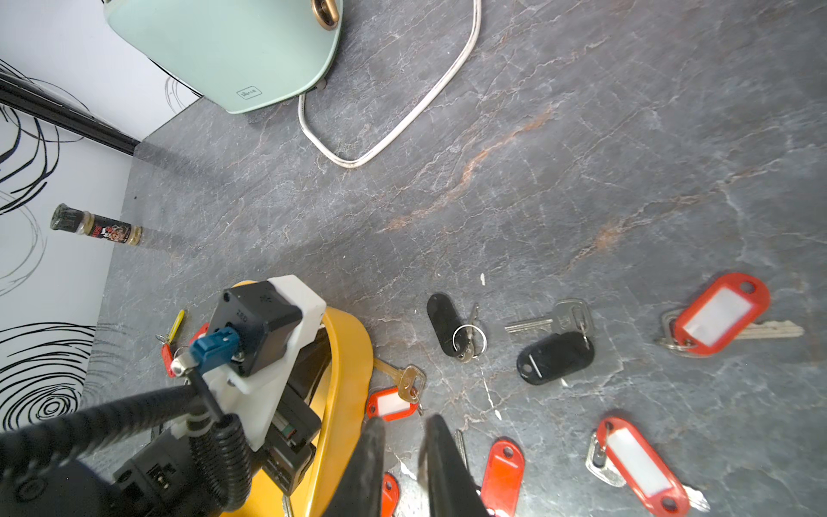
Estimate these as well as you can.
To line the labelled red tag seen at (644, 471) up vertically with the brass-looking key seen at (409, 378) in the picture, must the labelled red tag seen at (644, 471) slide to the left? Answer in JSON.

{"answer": "yes"}

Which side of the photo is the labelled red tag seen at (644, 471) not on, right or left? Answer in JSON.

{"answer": "left"}

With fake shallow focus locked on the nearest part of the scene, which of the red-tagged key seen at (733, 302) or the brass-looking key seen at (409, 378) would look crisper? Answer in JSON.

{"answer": "the red-tagged key"}

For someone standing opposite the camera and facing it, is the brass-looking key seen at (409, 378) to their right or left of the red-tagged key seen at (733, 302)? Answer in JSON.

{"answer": "right"}

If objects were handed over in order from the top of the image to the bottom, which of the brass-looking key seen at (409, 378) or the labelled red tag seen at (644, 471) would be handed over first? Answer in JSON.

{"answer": "the brass-looking key"}

